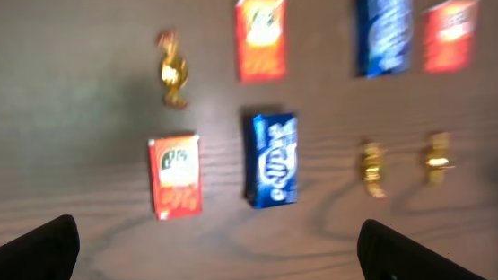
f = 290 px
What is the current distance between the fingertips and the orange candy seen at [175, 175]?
13.2 centimeters.

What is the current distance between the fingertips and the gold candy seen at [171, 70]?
15.3 centimeters.

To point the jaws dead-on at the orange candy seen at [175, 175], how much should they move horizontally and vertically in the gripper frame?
Left: 3.6 centimeters, down: 5.8 centimeters.

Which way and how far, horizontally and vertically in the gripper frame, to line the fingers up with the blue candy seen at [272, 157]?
Right: 3.9 centimeters, down: 4.7 centimeters.

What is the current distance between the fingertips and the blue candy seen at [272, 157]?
14.1 centimeters.

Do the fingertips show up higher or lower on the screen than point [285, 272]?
Higher.

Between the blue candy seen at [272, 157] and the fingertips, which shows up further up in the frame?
The blue candy seen at [272, 157].

